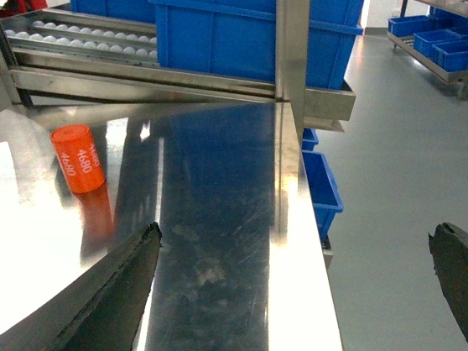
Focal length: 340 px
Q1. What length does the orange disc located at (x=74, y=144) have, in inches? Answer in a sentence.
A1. I'd guess 3.7 in.

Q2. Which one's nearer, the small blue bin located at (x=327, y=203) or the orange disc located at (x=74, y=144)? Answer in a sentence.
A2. That would be the orange disc.

